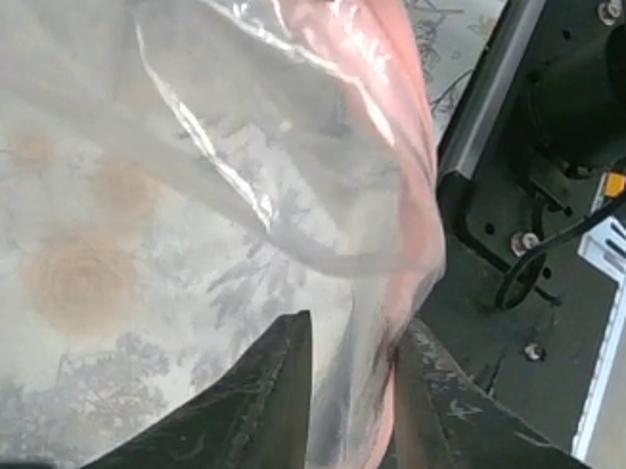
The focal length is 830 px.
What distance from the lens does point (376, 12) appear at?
0.325 ft

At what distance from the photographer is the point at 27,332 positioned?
305mm

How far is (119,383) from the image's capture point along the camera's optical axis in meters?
0.32

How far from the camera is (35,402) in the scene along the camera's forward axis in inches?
11.83

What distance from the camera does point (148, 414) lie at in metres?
0.32

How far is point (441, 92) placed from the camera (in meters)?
0.43

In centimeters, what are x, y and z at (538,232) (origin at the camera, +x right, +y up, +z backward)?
(11.5, 0.1, -41.3)

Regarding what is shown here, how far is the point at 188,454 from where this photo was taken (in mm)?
85

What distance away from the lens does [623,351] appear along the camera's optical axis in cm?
43.7

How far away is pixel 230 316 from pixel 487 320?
132 millimetres

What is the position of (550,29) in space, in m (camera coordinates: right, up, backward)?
(0.136, 0.116, -0.460)

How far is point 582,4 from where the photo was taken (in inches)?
18.80

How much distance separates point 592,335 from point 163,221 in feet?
0.77

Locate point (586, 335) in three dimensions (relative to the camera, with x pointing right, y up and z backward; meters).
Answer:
(0.144, -0.053, -0.424)

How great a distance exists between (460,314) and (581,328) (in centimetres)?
7.8

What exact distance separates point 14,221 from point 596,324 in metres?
0.29

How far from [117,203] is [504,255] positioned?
189mm
